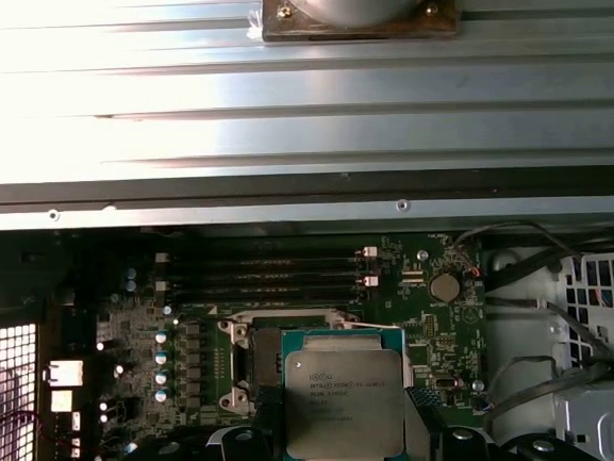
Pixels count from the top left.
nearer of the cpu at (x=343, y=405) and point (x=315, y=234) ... the cpu at (x=343, y=405)
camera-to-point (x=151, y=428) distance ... 11.9 in
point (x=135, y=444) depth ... 11.6 in
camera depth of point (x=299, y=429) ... 5.5 in
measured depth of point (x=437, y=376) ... 11.7 in
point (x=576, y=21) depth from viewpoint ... 12.7 in
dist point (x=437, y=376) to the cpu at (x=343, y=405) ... 7.1 in
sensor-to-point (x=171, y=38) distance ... 13.4 in
